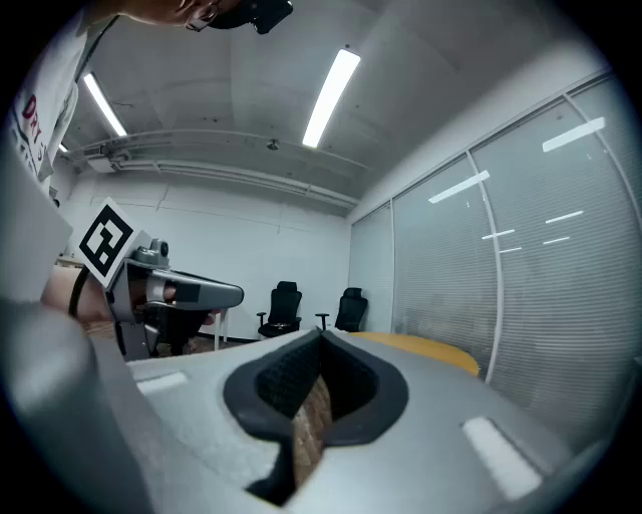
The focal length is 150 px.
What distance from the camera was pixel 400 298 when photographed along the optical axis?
156.1cm

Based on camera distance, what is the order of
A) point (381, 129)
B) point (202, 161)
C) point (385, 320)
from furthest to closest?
point (202, 161), point (381, 129), point (385, 320)

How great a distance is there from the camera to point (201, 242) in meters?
2.270

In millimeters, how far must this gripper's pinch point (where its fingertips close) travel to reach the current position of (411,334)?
1685

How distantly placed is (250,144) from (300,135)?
2.998 ft

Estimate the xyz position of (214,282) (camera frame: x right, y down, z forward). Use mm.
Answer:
(-127, 32, 154)

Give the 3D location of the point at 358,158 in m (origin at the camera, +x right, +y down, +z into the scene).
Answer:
(0.722, -1.971, 2.717)

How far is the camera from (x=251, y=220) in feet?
8.581

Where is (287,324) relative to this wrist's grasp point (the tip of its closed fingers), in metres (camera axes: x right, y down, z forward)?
(-0.539, 1.011, 2.079)

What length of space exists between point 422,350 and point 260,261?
8.286 ft

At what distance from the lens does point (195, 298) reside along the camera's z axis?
132 millimetres

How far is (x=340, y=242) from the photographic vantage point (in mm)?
3042

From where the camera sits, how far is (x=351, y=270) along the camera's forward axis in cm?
269.8

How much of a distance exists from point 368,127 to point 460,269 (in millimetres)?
2499

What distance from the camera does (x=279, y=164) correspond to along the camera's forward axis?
8.985ft

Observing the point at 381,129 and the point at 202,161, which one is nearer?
the point at 381,129

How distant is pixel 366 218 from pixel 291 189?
1.400 m

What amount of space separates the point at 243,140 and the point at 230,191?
3.265 ft

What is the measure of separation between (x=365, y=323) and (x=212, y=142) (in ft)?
13.198

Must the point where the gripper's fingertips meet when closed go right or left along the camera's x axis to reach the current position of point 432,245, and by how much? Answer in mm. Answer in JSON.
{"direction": "right", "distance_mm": 1075}

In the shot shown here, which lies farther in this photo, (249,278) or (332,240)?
(332,240)

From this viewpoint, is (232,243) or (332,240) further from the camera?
(332,240)

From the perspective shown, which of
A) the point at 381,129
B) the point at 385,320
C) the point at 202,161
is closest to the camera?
the point at 385,320

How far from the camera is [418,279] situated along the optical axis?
1.385m

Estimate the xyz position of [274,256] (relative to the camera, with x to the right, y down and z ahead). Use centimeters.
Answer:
(-86.2, 1.5, 262.4)

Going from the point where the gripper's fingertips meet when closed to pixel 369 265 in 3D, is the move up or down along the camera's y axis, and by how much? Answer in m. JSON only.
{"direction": "down", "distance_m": 0.096}

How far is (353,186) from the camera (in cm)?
311.6
